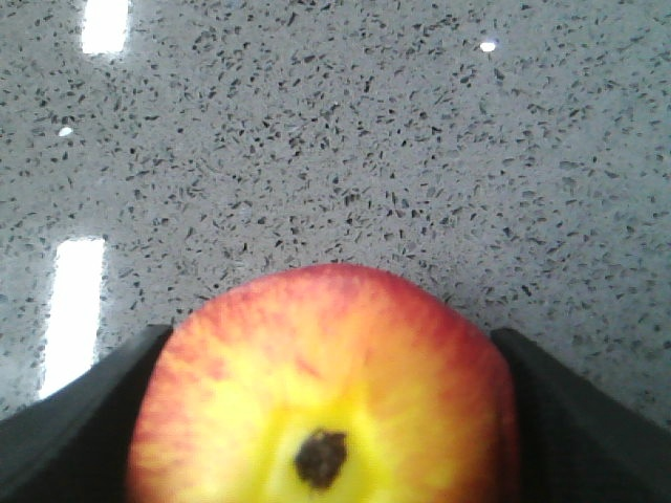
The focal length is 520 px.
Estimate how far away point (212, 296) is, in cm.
14.2
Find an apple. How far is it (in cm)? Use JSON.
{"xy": [322, 383], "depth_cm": 7.9}
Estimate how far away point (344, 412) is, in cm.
7.7
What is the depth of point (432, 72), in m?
0.159
